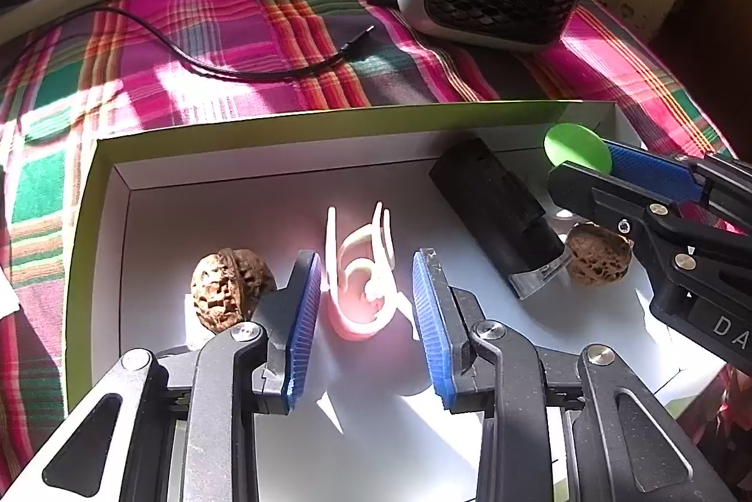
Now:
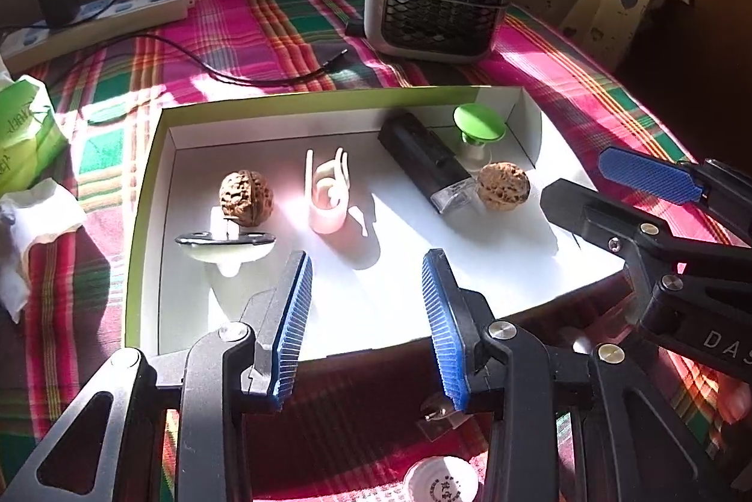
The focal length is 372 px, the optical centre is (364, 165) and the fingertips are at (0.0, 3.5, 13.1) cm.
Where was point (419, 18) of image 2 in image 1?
out of view
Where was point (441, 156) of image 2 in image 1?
[526, 216]
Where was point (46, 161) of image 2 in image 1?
out of view
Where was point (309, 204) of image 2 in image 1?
[333, 298]
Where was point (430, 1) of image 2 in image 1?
out of view
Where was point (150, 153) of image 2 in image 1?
[82, 210]
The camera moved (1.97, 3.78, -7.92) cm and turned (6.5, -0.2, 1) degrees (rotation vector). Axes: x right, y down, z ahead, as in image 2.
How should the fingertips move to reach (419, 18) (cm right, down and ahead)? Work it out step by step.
Match in image 1: out of view, so can't triangulate
Depth by eye ≈ 27.4 cm
Right of the camera ≈ 4.3 cm
Down from the camera ≈ -11.5 cm
From the fingertips = (right, down, depth) - fingertips = (4.3, -11.5, 27.4) - (0.0, 3.5, 13.1) = (4.3, -15.0, 14.3) cm
Between the fingers? no
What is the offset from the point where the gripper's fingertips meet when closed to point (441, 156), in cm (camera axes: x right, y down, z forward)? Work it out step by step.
Match in image 1: (526, 216)
Lens distortion: small
Without the rotation = (526, 216) rotated by (-6.5, 0.2, -1) degrees = (532, 257)
Parallax in y = 257 - 156 = 101 px
Pixels from centre = 257 - 165 = 92 px
Depth = (focal length * move down - pixels from centre * move ahead) / parallax = (372 * 3.78 - 92 * (-7.92)) / 101 = (1406.16 - (-728.64)) / 101 = 2134.8 / 101 = 21.1 cm
Right of the camera = (x - centre x) * depth / focal length = (441 - 364) * 21.1 / 372 = 4.4 cm
Down from the camera = (y - centre y) * depth / focal length = (156 - 165) * 21.1 / 372 = -0.5 cm
From the fingertips = (right, down, depth) - fingertips = (4.4, -0.5, 21.1) - (0.0, 3.5, 13.1) = (4.4, -4.0, 8.0) cm
Between the fingers? no
